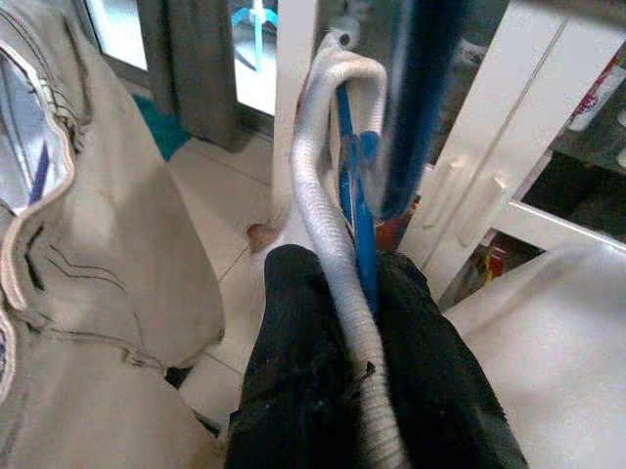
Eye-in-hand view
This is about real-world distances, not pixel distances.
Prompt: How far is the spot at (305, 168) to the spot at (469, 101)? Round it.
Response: 54 cm

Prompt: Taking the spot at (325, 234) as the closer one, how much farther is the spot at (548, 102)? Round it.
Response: 42 cm

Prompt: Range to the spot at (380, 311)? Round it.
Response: 7 cm

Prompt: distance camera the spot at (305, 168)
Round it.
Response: 9 cm

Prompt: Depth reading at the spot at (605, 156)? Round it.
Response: 56 cm

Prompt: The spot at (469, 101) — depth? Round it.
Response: 55 cm

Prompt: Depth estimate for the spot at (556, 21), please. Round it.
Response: 44 cm

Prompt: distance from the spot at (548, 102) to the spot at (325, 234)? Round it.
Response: 54 cm

